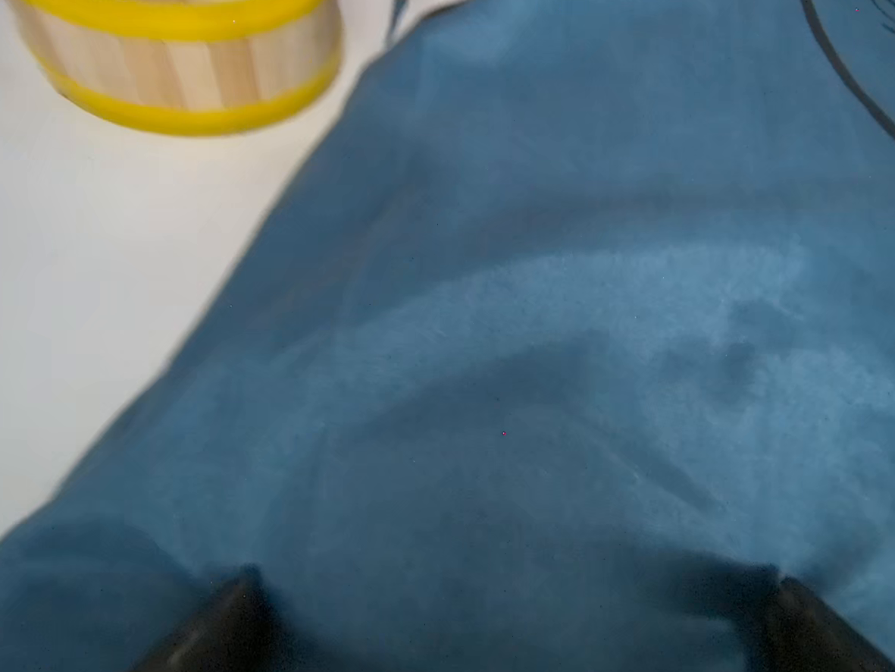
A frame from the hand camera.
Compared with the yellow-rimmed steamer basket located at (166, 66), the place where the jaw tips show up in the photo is lower.
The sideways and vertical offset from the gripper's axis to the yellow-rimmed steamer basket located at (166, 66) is 0.162 m to the left and 0.078 m up.
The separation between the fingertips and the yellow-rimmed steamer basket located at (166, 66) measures 0.270 m.
